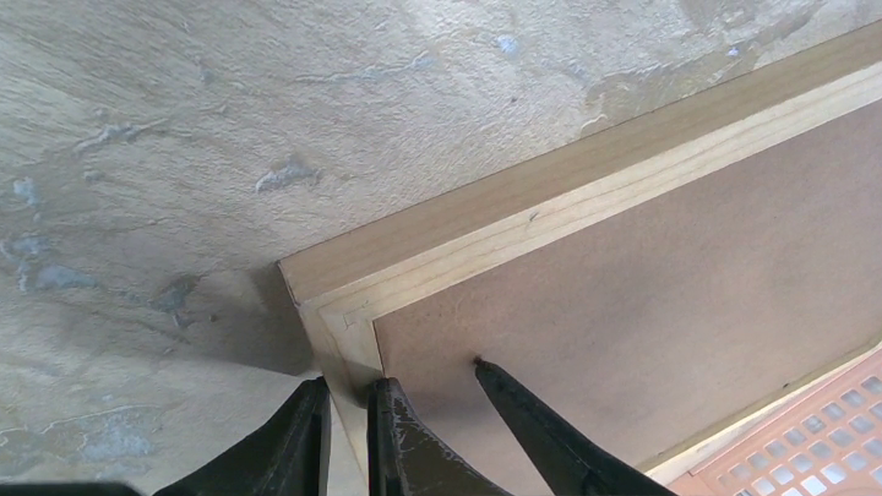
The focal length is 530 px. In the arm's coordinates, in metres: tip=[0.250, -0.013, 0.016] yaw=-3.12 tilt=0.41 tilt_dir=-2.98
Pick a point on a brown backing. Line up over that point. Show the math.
Brown backing: at (658, 319)
Going straight down, the gripper lands at: (351, 387)
Error right in the image ≈ 0.133 m
Error up in the image ≈ -0.032 m, after correcting for the viewing angle (in raw pixels, the point is above the landing spot)
Image right, in the arm's axes = (cos(yaw), sin(yaw)) = (cos(-3.12), sin(-3.12)) = (-1.000, -0.022)
Image up, in the arm's axes = (-sin(yaw), cos(yaw)) = (0.022, -1.000)
Move = error right × image right + error up × image up = 0.133 × (-1.000, -0.022) + (-0.032) × (0.022, -1.000) = (-0.134, 0.029) m
Target = tip + move = (0.250, -0.013) + (-0.134, 0.029) = (0.116, 0.016) m
Length of the move = √((-0.134)² + 0.029²) = 0.137 m
Lined up already (within 0.02 m)? 0.137 ≥ 0.02, so no
